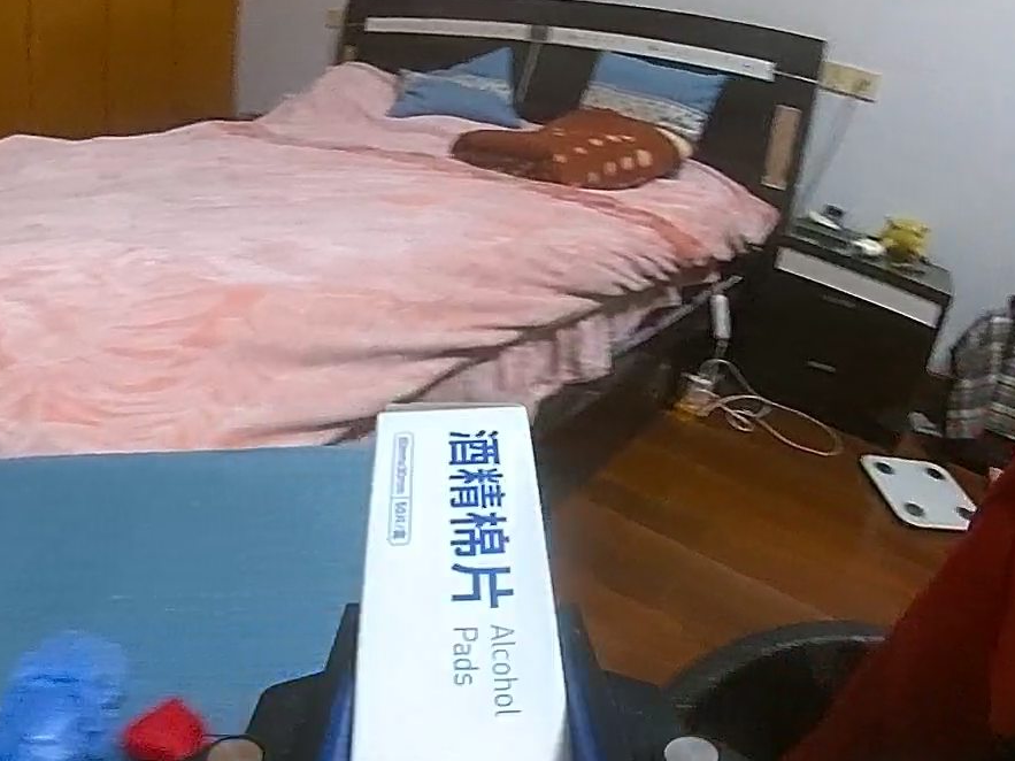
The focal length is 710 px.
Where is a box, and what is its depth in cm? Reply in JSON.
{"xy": [455, 670], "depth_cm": 9.8}
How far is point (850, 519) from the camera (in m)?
1.362
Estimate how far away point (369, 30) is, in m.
2.519
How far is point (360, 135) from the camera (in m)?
1.954
